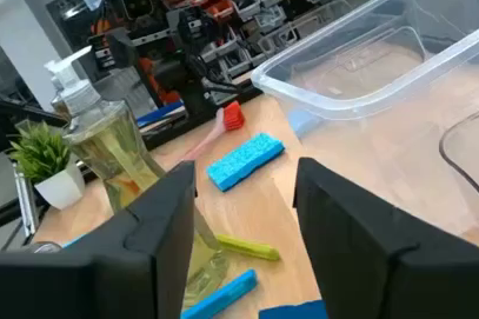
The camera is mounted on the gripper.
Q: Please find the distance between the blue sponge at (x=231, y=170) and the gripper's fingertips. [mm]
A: 411
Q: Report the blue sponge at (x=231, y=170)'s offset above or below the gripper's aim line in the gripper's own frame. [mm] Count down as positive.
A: 202
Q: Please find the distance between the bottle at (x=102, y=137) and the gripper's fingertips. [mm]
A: 223
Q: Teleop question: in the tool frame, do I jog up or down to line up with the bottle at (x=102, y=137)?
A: down
